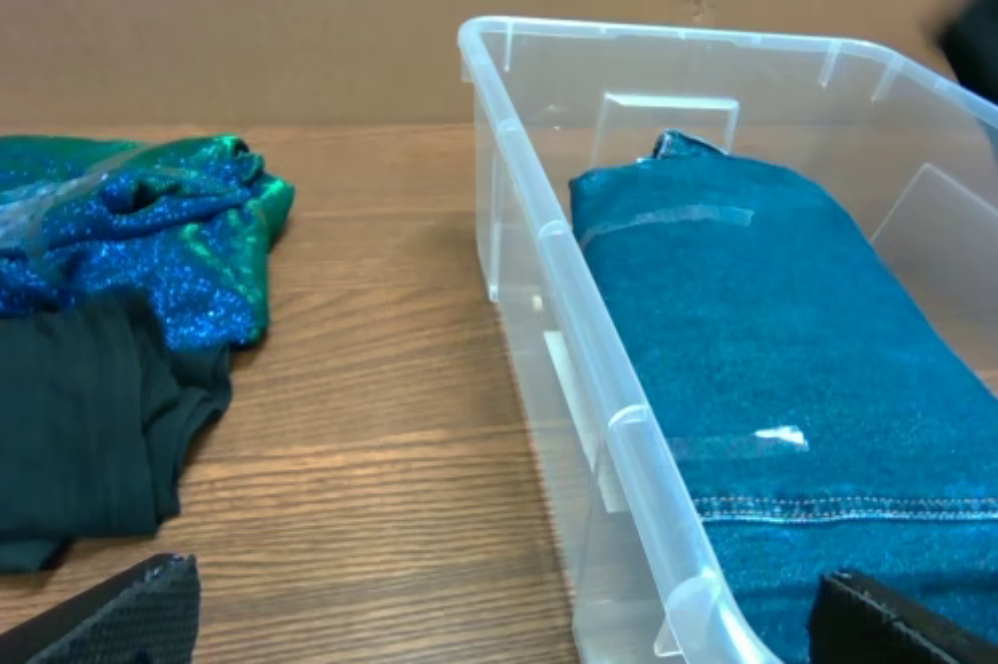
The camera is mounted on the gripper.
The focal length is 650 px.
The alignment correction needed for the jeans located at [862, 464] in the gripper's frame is 13.4 centimeters right and 7.1 centimeters down.
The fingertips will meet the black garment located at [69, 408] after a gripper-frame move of 17.7 centimeters left, 5.8 centimeters down and 15.3 centimeters forward.
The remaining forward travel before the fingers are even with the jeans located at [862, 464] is 13.4 centimeters.
